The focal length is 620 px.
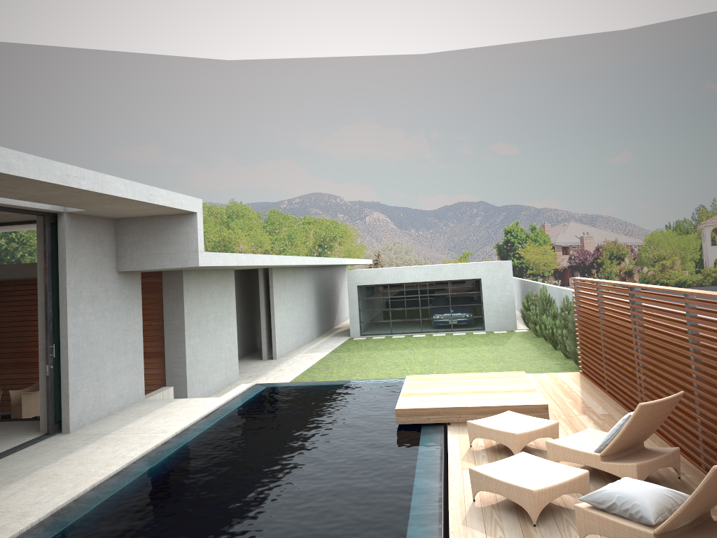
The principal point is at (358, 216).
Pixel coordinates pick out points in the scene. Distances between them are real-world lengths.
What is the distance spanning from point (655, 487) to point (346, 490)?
2855 millimetres

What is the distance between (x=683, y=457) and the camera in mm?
6404

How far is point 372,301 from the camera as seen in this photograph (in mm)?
25925

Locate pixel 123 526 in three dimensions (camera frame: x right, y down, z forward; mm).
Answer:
(-2094, 2757, 5516)

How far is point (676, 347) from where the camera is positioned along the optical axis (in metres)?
6.42

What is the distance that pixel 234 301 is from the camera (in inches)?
649

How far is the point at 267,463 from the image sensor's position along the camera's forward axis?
23.3ft

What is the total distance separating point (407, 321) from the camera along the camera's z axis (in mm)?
25665

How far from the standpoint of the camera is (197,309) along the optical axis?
1404 cm

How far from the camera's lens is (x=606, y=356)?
9.63 metres

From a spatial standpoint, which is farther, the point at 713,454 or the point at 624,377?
the point at 624,377

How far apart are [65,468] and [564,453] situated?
5.67 meters

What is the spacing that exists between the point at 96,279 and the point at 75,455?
3.05 meters

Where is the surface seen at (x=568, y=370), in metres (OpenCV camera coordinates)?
(5.07, 3.72, 14.95)

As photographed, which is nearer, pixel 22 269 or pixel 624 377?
pixel 624 377

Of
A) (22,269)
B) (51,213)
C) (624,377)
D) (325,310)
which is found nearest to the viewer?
(624,377)

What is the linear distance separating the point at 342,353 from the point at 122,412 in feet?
36.5

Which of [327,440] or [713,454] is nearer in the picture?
[713,454]

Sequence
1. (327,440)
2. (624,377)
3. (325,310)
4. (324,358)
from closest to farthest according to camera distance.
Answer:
(327,440) → (624,377) → (324,358) → (325,310)

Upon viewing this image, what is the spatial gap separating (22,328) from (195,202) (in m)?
6.72

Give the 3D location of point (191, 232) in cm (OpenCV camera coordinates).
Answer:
(-285, 27, 1055)

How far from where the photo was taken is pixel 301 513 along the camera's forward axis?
556 cm

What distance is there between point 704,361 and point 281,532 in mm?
4284
